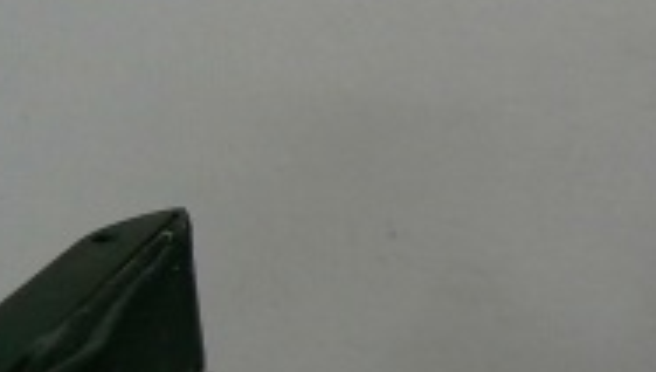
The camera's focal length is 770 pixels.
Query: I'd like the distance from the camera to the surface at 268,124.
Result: 18.0 cm
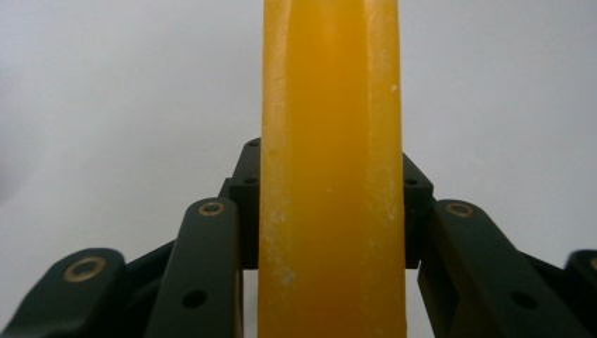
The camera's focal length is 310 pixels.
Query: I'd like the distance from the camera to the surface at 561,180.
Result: 19.7 cm
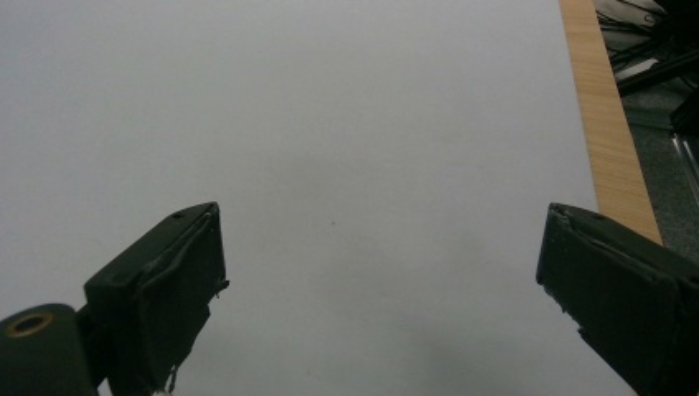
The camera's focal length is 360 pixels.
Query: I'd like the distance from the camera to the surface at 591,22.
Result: 29.6 cm
